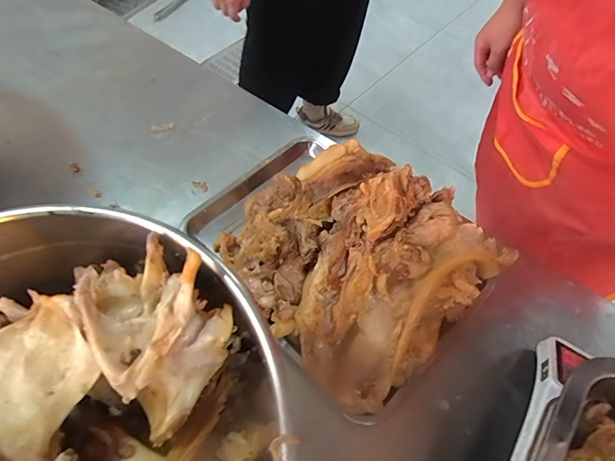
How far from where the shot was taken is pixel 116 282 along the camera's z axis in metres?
0.285

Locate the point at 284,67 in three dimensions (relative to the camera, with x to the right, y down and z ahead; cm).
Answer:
(-6.8, -48.8, 116.9)

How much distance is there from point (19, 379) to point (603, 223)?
599mm

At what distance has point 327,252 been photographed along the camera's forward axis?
40.5cm

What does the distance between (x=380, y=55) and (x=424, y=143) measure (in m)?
0.558

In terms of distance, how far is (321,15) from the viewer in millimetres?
1097

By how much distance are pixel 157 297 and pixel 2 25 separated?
84.9 centimetres

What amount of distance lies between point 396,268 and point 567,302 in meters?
0.250

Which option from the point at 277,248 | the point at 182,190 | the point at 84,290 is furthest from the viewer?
the point at 182,190

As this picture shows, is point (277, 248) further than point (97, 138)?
No

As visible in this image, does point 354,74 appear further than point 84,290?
Yes

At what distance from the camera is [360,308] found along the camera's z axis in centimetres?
41.9

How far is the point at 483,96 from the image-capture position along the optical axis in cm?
192.9

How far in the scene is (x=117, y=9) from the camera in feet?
7.391

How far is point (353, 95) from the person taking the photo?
1832 mm

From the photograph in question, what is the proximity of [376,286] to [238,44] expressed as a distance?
2044 mm

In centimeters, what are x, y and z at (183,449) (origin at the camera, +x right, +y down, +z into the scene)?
(-8.3, 14.7, 26.1)

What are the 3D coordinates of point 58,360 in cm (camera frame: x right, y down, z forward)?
(-15.9, 8.3, 24.8)

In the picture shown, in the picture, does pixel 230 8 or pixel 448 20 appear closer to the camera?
pixel 230 8

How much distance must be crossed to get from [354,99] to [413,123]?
11.86 inches

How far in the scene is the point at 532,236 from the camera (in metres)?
0.587

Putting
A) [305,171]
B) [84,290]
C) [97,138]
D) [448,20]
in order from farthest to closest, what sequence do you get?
[448,20], [97,138], [305,171], [84,290]

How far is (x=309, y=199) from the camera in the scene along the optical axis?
43.5cm
